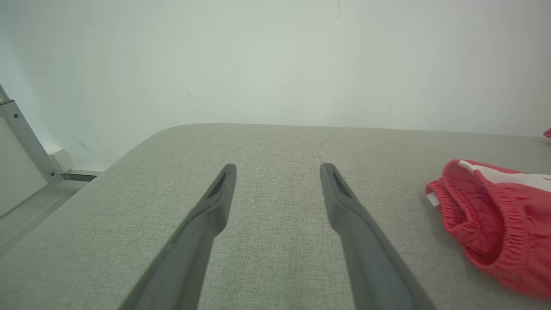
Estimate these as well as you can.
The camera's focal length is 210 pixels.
Is it the surface at (x=87, y=284) or the surface at (x=370, y=119) that's closer to the camera?
Answer:
the surface at (x=87, y=284)
From the camera, how far is the surface at (x=148, y=98)?
Answer:
63.5 cm
How big is the depth gap between the surface at (x=150, y=51) and the surface at (x=333, y=253)?
Answer:
36.5 cm
Camera distance of the surface at (x=77, y=255)?
Answer:
20.6 cm
